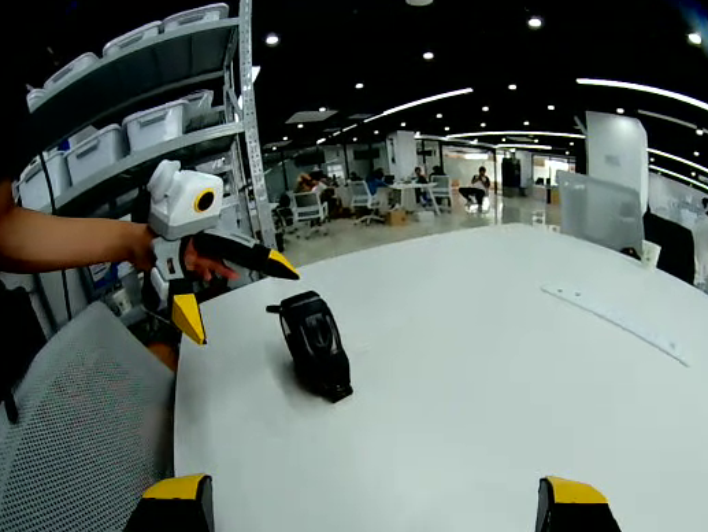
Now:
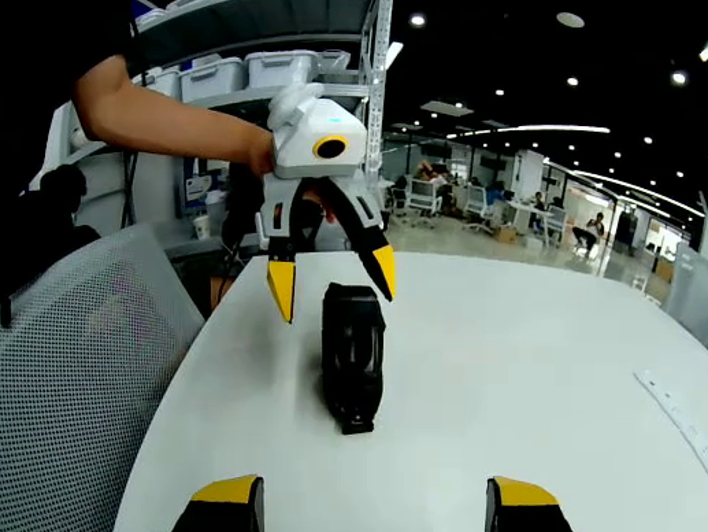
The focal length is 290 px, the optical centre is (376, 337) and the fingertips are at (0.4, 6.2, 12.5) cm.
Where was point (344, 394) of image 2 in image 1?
[323, 373]
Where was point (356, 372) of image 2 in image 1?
[326, 354]
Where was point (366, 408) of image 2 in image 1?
[341, 377]
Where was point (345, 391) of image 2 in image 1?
[323, 371]
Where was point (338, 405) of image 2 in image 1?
[322, 383]
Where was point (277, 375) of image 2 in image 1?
[259, 385]
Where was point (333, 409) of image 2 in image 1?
[317, 390]
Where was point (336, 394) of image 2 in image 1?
[316, 376]
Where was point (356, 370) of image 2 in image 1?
[325, 353]
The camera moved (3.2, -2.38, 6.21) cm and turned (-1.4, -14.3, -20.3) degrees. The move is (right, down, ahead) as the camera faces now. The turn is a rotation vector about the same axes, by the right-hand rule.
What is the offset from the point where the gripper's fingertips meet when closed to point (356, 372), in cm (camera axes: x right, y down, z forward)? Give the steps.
Same point in image 1: (326, 354)
Lens distortion: small
With the camera's turn undone = (326, 354) rotated by (1.4, 14.3, 20.3) degrees = (396, 341)
Shift in x = 396 - 356 = 40 px
Pixels from centre = 396 - 376 = 20 px
Depth = (focal length * move right - pixels from centre * move ahead) / shift = (290 * 3.2 - 20 * 6.21) / 40 = (928 - 124.2) / 40 = 803.8 / 40 = 20.1 cm
Right of the camera = (x - centre x) * depth / focal length = (356 - 376) * 20.1 / 290 = -1.4 cm
Down from the camera = (y - centre y) * depth / focal length = (372 - 337) * 20.1 / 290 = 2.4 cm
From the fingertips = (right, down, depth) - fingertips = (-1.4, 2.4, 20.1) - (0.4, 6.2, 12.5) = (-1.8, -3.8, 7.6) cm
Would closing now pinch that exact spot? no
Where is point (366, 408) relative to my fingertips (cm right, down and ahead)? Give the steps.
Same point in image 1: (341, 377)
Lens distortion: small
With the camera's turn undone = (341, 377) rotated by (1.4, 14.3, 20.3) degrees = (402, 368)
Shift in y = 368 - 408 = -40 px
Pixels from centre = 368 - 337 = 31 px
Depth = (focal length * move down - pixels from centre * move ahead) / shift = (290 * (-2.38) - 31 * 6.21) / (-40) = (-690.2 - 192.51) / (-40) = -882.71 / (-40) = 22.1 cm
Right of the camera = (x - centre x) * depth / focal length = (366 - 376) * 22.1 / 290 = -0.8 cm
Down from the camera = (y - centre y) * depth / focal length = (408 - 337) * 22.1 / 290 = 5.4 cm
From the fingertips = (right, down, depth) - fingertips = (-0.8, 5.4, 22.1) - (0.4, 6.2, 12.5) = (-1.2, -0.8, 9.6) cm
Would closing now pinch that exact spot? no
